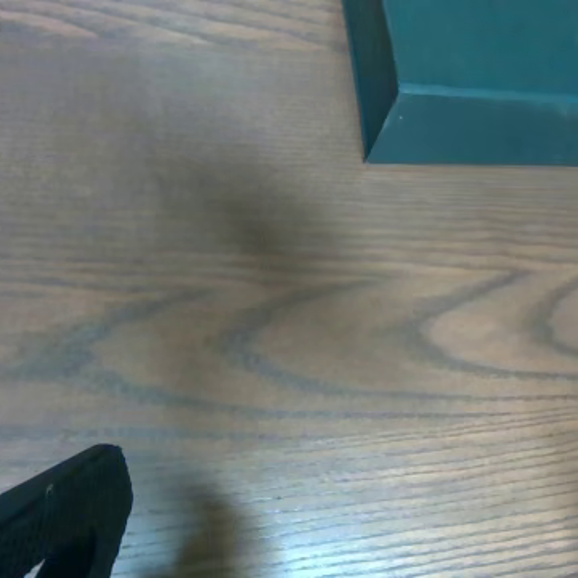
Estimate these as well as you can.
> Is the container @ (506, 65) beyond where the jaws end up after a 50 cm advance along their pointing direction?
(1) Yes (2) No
(2)
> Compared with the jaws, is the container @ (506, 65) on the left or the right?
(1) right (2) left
(1)
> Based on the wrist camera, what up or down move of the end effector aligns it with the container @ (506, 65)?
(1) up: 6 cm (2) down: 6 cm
(1)
